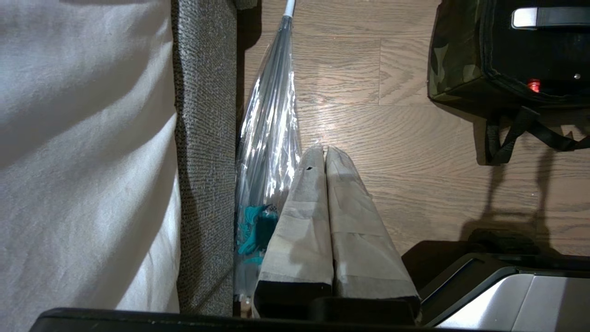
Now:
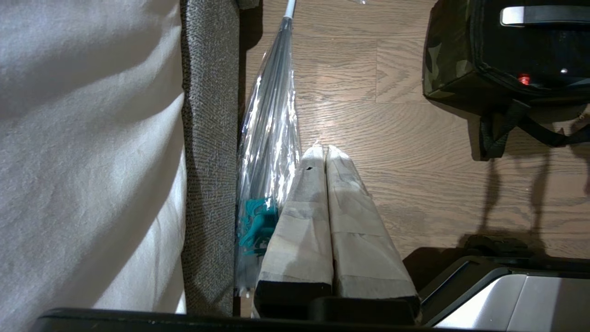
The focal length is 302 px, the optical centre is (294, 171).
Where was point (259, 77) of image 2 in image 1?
[258, 79]
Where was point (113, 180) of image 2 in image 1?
[98, 228]
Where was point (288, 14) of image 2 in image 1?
[288, 13]
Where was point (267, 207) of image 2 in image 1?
[267, 214]
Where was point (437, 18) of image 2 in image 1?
[444, 16]
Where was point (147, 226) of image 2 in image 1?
[137, 265]
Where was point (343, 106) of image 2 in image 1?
[345, 109]
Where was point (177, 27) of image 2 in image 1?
[168, 44]
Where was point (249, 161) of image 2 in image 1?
[248, 167]
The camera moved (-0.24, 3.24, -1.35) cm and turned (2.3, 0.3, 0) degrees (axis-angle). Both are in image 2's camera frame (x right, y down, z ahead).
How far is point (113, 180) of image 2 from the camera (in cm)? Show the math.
In image 1: (98, 228)
Lens distortion: small
Corrected for the turn = (98, 228) rotated by (-2.3, -0.3, 0) degrees = (94, 241)
Parallax in y = 241 - 180 = 61 px
Pixels from centre = 241 - 171 = 70 px
Depth = (focal length * move down - pixels from centre * move ahead) / parallax = (302 * 3.24 - 70 * (-1.35)) / 61 = (978.48 - (-94.5)) / 61 = 1072.98 / 61 = 17.6 cm
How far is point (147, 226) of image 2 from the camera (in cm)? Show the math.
In image 1: (137, 265)
Lens distortion: small
Corrected for the turn = (137, 265) rotated by (-2.3, -0.3, 0) degrees = (133, 279)
Parallax in y = 279 - 226 = 53 px
Pixels from centre = 279 - 171 = 108 px
Depth = (focal length * move down - pixels from centre * move ahead) / parallax = (302 * 3.24 - 108 * (-1.35)) / 53 = (978.48 - (-145.8)) / 53 = 1124.28 / 53 = 21.2 cm
